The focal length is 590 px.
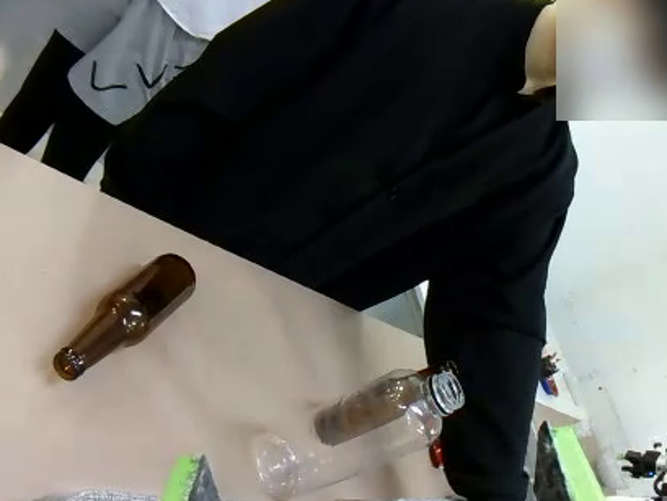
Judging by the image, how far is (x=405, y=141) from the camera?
2.285 feet

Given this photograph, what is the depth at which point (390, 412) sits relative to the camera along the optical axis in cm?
54.4

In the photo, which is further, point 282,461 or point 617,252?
point 617,252

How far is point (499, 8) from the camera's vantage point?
2.170 feet

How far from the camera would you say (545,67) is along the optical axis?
675 mm

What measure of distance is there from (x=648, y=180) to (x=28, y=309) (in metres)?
2.933

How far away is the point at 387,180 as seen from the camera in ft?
2.399

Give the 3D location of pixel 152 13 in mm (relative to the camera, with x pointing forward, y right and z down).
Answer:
(1065, -357, -468)

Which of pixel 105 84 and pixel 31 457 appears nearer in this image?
pixel 31 457

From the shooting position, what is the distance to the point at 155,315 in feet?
1.738

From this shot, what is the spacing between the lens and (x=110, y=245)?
0.585 meters

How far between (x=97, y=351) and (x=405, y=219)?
432 millimetres

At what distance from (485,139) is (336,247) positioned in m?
0.243

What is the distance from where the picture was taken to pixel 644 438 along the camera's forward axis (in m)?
3.001

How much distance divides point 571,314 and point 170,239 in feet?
11.027

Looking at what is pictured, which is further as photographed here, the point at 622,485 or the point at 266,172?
the point at 622,485

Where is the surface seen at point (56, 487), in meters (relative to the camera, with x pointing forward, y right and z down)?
(0.397, -0.218, 0.178)

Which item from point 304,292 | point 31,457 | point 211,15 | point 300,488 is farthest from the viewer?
point 211,15

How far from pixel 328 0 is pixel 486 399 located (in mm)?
531

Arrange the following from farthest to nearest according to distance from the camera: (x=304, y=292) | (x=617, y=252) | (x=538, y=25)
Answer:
(x=617, y=252) → (x=304, y=292) → (x=538, y=25)

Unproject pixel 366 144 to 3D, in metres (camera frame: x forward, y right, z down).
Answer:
(0.697, 0.038, -0.127)

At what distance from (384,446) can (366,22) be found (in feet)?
1.501

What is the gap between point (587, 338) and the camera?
3427mm
